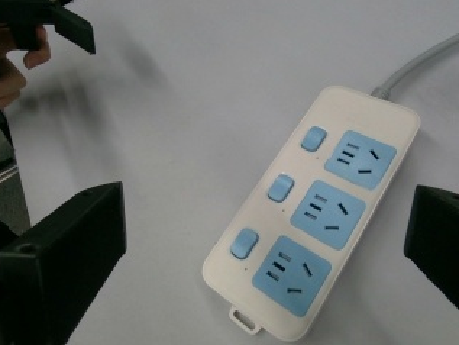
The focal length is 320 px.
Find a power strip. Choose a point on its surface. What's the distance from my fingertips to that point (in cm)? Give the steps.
Where the fingertips would meet: pixel (257, 195), depth ≈ 11.2 cm
Power strip: pixel (281, 252), depth ≈ 18.3 cm
Forward = object depth - fingertip depth = 18.3 - 11.2 = 7.1 cm
Right of the fingertips ≈ 2.0 cm
Down from the fingertips ≈ 3.9 cm
Distance = √(forward² + right² + down²) = √(7.1² + 2.0² + 3.9²) = 8.3 cm
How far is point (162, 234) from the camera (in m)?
0.240
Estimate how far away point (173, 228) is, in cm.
24.0
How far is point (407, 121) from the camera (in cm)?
20.1
